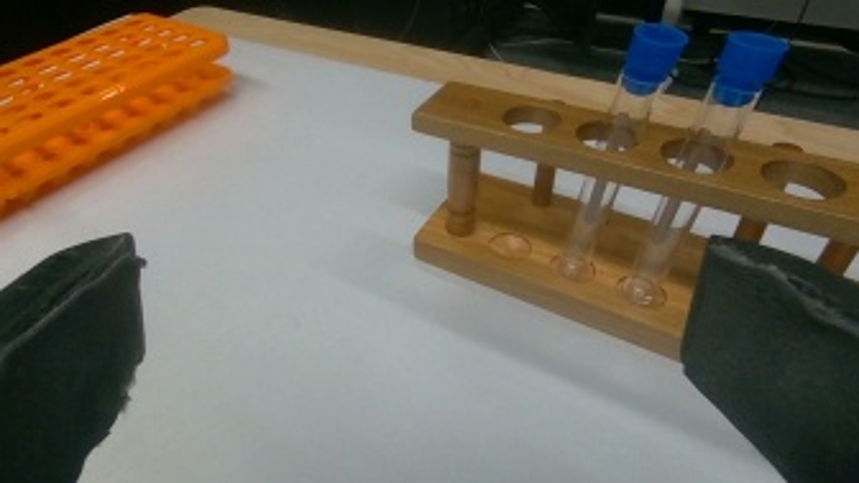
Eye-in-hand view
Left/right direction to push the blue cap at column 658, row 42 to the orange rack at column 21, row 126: left.
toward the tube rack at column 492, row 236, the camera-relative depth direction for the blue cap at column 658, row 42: farther
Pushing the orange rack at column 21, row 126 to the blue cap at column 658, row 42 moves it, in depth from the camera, closer
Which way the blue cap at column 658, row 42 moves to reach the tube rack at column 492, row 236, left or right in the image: left.
